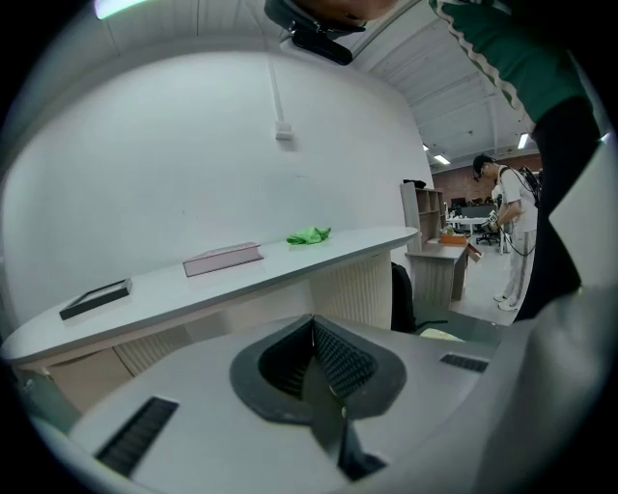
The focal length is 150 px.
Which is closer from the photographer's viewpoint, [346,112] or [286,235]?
[286,235]

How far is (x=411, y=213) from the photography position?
1.036m

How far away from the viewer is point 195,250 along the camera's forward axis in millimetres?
520

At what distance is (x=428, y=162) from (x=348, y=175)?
5.017ft

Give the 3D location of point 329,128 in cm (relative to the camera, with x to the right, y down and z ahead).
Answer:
(12.6, -72.5, 75.4)

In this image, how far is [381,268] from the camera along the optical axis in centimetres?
36.6

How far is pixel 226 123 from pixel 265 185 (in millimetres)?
380

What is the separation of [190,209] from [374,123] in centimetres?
139.9

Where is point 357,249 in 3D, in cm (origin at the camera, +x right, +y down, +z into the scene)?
(8.1, 0.6, 23.8)

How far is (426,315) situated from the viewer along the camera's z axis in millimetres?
876

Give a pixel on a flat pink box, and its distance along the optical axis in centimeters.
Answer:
(222, 260), 25.9 centimeters

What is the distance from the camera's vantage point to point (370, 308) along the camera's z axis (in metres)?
0.384

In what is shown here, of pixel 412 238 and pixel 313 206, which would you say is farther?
pixel 313 206

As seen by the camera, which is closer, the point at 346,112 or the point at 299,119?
the point at 299,119

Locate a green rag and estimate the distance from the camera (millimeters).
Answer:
[310,233], 408 millimeters

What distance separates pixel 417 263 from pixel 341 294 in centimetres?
115.0

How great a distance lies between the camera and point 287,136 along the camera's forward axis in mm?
628

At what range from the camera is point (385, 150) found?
3.224 ft

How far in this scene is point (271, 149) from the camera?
62.6 cm
